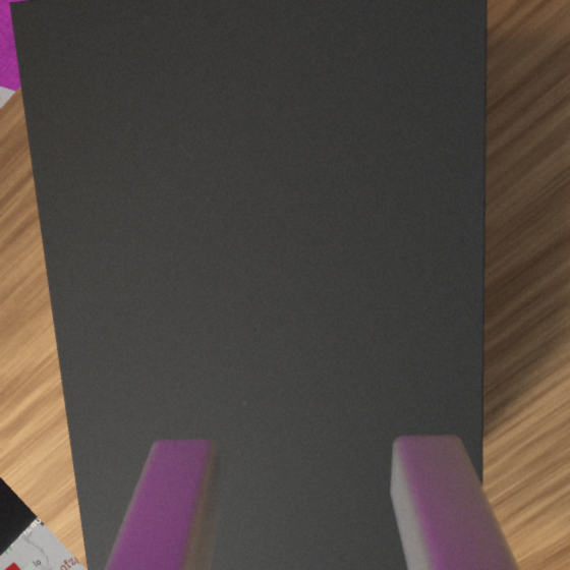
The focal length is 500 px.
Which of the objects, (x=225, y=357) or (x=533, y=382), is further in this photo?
(x=533, y=382)

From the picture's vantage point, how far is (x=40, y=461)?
12.83 inches

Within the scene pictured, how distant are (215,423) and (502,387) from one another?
170 mm

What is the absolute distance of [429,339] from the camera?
19.2 centimetres

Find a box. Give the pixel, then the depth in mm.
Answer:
(262, 252), 193 mm

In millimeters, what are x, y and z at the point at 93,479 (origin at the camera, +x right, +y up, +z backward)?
(-85, -86, -219)

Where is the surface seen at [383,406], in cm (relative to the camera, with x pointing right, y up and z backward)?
(3.9, -4.9, -19.8)

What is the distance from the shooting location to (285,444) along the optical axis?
0.206 meters

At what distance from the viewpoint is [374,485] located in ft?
0.671

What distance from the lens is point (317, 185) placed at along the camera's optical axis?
186 millimetres

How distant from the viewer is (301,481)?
0.208m

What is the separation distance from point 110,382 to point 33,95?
0.388 feet

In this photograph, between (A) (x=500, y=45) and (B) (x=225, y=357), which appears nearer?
(B) (x=225, y=357)

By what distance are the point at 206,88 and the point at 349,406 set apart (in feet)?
0.443

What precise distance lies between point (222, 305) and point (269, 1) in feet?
0.371

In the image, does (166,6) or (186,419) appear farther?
(186,419)

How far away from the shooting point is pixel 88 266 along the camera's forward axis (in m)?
0.202

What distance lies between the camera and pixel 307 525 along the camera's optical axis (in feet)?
0.692
